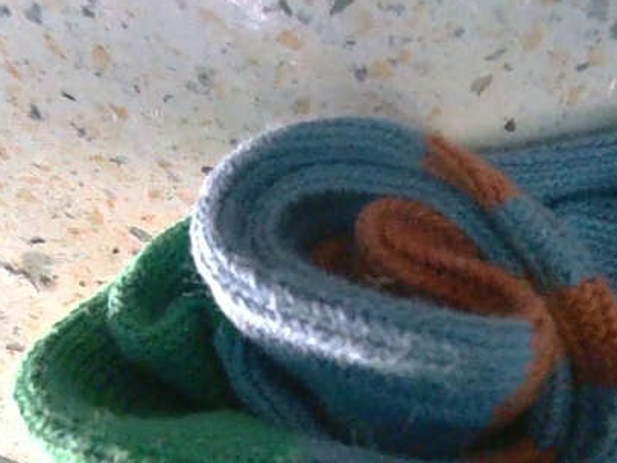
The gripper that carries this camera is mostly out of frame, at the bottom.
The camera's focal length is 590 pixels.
what correction lines the end effector up with the grey-blue sock at x=401, y=328? horizontal and vertical
(Unit: cm) Answer: right by 0, then up by 4
